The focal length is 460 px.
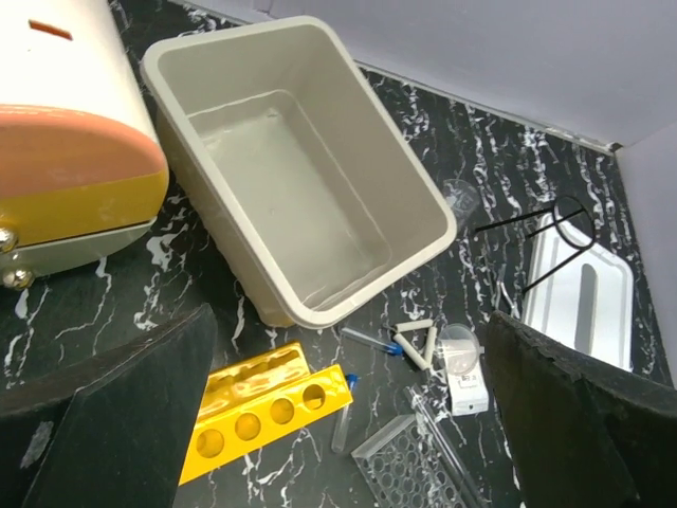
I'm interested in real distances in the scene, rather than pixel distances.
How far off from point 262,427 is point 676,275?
32.29 inches

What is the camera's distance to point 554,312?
68.0 cm

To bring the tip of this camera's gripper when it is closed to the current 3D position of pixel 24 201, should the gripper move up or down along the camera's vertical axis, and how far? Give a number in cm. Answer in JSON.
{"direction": "up", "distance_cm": 5.3}

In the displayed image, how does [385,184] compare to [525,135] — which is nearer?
[385,184]

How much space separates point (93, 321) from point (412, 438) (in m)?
0.365

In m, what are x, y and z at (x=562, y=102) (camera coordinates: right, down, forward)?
(0.412, -0.279, 0.823)

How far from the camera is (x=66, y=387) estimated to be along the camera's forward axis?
81 mm

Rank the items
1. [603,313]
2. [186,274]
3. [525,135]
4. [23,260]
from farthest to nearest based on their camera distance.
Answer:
[525,135]
[603,313]
[186,274]
[23,260]

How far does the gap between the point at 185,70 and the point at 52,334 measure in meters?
0.277

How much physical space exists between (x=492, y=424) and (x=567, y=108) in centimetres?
60.2

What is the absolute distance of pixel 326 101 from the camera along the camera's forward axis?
0.538m

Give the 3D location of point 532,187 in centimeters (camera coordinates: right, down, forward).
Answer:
(33.8, -11.5, 78.1)

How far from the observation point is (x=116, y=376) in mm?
89

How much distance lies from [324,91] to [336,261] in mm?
202

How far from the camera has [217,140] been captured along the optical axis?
0.558 metres

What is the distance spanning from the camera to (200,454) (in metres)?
0.356

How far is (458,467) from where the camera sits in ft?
1.777

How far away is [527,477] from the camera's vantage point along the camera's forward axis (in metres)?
0.108

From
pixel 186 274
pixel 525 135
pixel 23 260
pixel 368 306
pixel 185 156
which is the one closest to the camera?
pixel 23 260

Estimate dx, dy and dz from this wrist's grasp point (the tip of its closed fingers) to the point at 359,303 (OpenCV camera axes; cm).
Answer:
(1.6, 2.4, 24.9)

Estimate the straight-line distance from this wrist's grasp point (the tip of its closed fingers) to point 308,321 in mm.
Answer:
228

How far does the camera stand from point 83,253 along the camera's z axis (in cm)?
40.2

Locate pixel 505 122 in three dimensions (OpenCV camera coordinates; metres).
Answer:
(0.301, -0.237, 0.815)

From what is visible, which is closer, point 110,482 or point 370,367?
point 110,482

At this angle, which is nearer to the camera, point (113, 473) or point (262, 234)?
point (113, 473)

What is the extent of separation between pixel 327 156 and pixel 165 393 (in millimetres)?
491

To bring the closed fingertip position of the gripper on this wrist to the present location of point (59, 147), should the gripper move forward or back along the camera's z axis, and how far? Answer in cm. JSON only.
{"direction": "forward", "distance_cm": 11.7}
